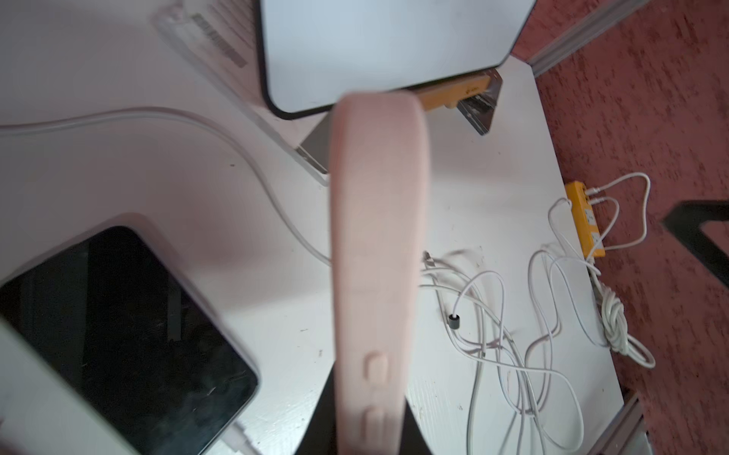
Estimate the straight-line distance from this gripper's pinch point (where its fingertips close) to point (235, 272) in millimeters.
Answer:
152

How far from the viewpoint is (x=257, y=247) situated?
0.717 feet

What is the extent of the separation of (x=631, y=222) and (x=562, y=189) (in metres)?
0.144

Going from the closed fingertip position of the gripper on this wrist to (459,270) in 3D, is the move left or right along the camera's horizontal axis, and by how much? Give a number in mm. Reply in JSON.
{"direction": "right", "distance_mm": 131}

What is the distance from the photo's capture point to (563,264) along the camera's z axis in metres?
0.492

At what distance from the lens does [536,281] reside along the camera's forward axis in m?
0.431

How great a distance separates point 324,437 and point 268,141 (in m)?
0.233

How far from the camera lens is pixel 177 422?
164 millimetres

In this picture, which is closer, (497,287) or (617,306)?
(497,287)

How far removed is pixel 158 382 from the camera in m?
0.164

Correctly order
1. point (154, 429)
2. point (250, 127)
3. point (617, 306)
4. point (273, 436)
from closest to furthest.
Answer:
1. point (154, 429)
2. point (273, 436)
3. point (250, 127)
4. point (617, 306)

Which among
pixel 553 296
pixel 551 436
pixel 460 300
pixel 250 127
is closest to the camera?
pixel 250 127

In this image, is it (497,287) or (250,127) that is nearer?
(250,127)

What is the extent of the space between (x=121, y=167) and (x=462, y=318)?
365mm

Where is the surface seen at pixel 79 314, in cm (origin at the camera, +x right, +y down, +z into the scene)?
(-16.9, 5.0, 15.2)

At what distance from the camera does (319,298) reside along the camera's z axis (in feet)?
0.777

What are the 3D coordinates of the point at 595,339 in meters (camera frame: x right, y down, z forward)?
(0.454, 0.208, 0.496)

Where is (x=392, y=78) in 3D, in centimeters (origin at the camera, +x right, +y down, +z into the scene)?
(3.1, -13.8, 25.6)

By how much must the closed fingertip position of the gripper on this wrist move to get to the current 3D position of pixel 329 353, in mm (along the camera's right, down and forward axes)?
(-29, 58, 136)

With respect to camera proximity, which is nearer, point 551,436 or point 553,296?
point 551,436

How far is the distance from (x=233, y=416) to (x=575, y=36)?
2.856 feet

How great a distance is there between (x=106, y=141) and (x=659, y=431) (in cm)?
95.3

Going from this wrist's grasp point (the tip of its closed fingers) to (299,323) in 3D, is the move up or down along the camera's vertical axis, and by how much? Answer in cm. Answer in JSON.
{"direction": "down", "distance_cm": 3.0}

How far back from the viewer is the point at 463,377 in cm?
30.7

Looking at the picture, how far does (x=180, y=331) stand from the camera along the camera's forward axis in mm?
174

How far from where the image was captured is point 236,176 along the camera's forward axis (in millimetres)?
222

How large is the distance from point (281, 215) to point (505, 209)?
1.218 ft
